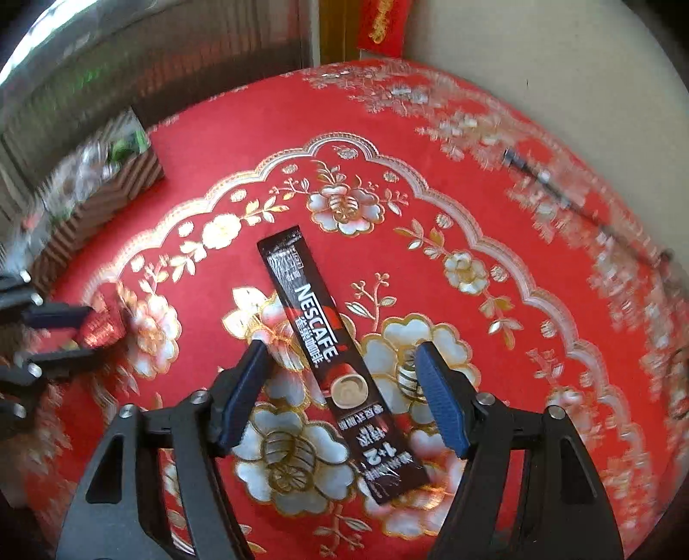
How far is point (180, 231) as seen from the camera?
16.0 centimetres

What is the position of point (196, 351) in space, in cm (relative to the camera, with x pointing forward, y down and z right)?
(12.2, 3.7, -7.6)

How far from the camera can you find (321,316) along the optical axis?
0.122 m

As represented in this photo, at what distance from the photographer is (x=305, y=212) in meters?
0.164

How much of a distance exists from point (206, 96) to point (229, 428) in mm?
615

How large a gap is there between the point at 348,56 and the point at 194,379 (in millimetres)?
701

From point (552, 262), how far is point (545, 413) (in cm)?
13.4

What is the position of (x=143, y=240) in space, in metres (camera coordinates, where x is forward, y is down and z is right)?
(0.158, -0.032, -0.149)

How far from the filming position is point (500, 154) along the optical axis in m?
0.207

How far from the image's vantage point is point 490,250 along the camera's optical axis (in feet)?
0.498

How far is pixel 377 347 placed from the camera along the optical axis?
0.410 ft

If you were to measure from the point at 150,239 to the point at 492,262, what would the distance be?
0.237m

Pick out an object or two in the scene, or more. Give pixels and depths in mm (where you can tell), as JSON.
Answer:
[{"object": "long dark Nescafe coffee stick", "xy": [336, 358], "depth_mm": 113}, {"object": "box", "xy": [103, 190]}]

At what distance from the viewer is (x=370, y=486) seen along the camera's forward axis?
90mm

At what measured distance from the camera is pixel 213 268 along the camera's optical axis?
0.145 metres

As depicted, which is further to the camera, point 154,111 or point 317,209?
point 154,111

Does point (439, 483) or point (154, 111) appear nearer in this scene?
point (439, 483)

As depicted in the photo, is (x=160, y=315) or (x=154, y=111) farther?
(x=154, y=111)
